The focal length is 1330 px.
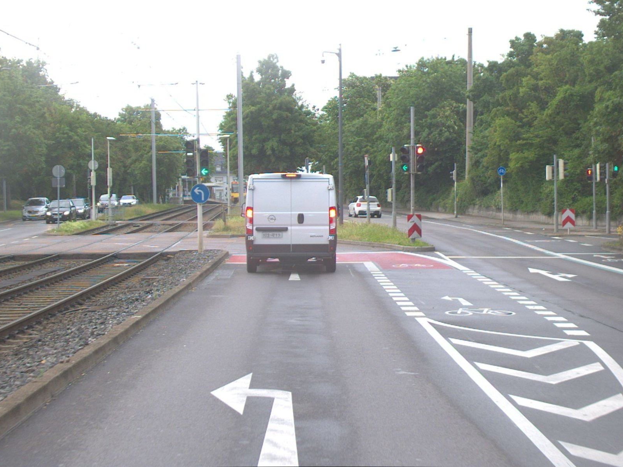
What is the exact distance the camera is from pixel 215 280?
2700 centimetres

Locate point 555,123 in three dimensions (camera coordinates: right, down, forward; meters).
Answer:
(12.84, -5.74, 70.32)

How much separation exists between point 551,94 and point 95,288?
159 ft

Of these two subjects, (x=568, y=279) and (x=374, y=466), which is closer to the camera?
(x=374, y=466)

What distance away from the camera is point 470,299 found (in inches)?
843

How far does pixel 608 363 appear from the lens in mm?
13008

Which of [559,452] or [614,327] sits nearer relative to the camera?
[559,452]

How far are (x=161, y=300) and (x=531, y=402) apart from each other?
10.5 metres

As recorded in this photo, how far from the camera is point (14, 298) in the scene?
80.3ft

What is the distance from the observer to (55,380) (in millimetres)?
10642

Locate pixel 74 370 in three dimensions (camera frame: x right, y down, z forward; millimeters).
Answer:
(-2003, 1151, 11323)

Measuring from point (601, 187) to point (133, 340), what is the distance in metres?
53.3

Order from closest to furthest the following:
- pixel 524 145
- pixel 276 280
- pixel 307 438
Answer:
pixel 307 438
pixel 276 280
pixel 524 145

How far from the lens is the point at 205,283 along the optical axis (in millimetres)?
25132

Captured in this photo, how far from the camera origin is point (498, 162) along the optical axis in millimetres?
70979

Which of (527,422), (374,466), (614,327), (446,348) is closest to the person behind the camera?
(374,466)

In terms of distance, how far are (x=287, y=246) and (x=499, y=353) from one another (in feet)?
50.4

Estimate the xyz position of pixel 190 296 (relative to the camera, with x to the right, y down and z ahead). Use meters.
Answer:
(-1.99, 1.04, 22.03)

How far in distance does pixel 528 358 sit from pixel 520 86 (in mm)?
64260

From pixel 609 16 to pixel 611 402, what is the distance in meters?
35.0

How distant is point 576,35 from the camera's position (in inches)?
3002

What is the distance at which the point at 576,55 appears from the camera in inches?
2592
